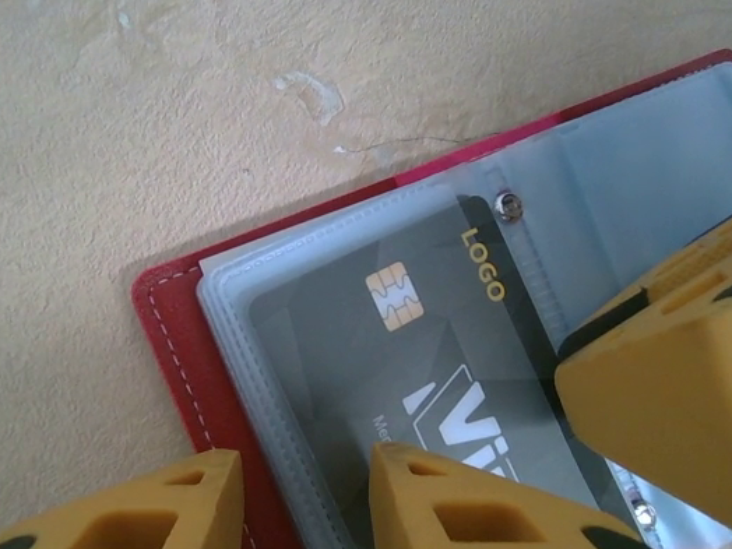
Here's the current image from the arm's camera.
The dark grey credit card located at (415, 331) is located 3 cm from the end effector's fingertips.
